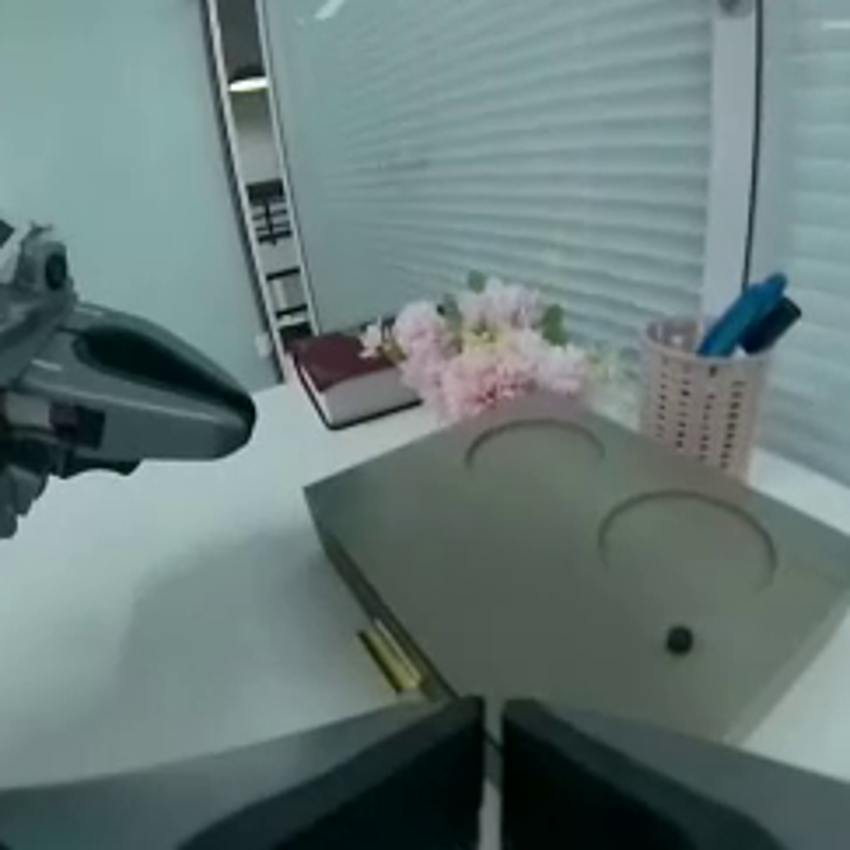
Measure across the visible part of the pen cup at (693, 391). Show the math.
Physical span ≈ 7.0 cm
Opposite edges: (646, 382), (756, 404)
Span in pixels = √((756 - 646)² + (404 - 382)²) = 112 px
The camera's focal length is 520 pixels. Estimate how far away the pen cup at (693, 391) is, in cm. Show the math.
Depth = focal length × physical span / span in pixels = 520 × 7.0 / 112 = 32.5 cm
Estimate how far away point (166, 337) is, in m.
0.259
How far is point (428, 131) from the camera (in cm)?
63.5
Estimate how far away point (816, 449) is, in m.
0.377
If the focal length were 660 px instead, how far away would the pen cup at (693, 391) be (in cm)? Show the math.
Depth = focal length × physical span / span in pixels = 660 × 7.0 / 112 = 41.2 cm
